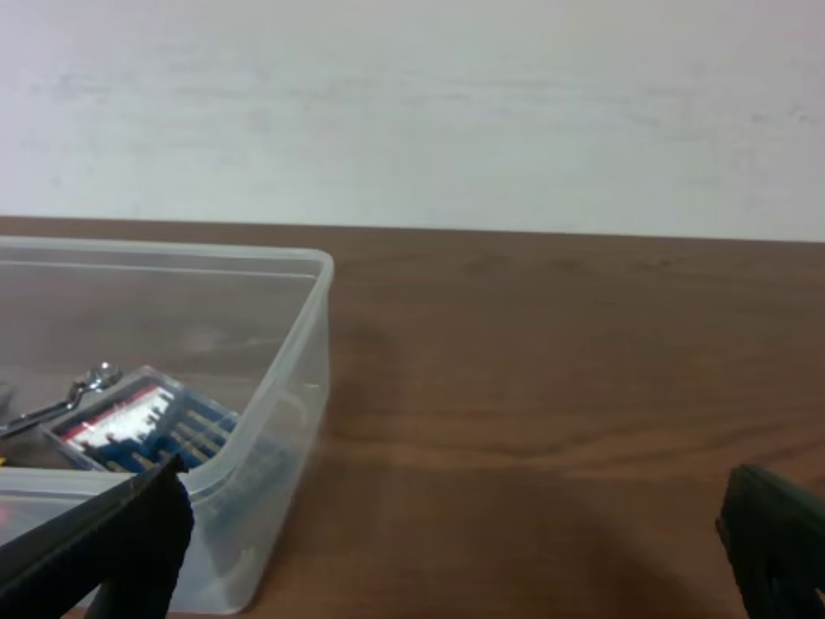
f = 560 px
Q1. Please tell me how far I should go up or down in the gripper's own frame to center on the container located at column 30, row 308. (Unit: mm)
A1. Down 78 mm.

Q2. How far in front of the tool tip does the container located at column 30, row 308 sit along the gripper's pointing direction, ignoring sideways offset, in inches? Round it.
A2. 10 in.

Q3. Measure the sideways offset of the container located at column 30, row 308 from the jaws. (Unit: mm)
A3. Left 275 mm.

